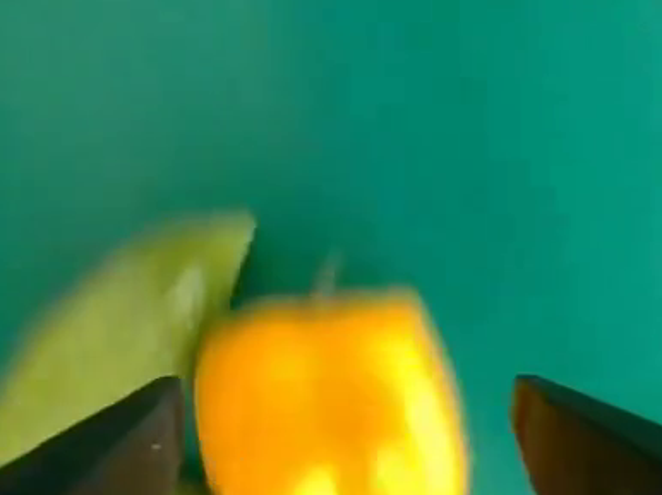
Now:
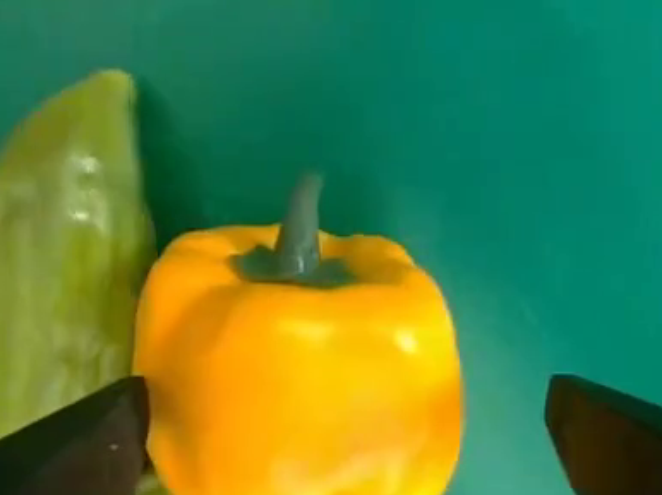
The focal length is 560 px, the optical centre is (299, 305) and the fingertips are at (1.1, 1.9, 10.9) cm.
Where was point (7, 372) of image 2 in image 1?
[47, 414]
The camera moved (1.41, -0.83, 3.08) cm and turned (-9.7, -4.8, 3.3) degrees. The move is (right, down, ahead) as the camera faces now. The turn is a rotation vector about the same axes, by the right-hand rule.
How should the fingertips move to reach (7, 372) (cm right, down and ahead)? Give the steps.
In image 1: (47, 414)
Lens distortion: small
Without the rotation = (47, 414) rotated by (9.7, 4.8, -3.3) degrees = (109, 328)
Disparity in x = 109 - 7 = 102 px
Pixels from centre = 109 - 299 = -190 px
Depth = (focal length * move right - pixels from centre * move ahead) / disparity = (560 * 1.41 - (-190) * 3.08) / 102 = (789.6 - (-585.2)) / 102 = 1374.8 / 102 = 13.5 cm
Right of the camera = (x - centre x) * depth / focal length = (7 - 299) * 13.5 / 560 = -7.0 cm
Down from the camera = (y - centre y) * depth / focal length = (372 - 305) * 13.5 / 560 = 1.6 cm
Offset = (right, down, depth) - fingertips = (-7.0, 1.6, 13.5) - (1.1, 1.9, 10.9) = (-8.1, -0.3, 2.6) cm
Would closing now pinch that exact spot? no
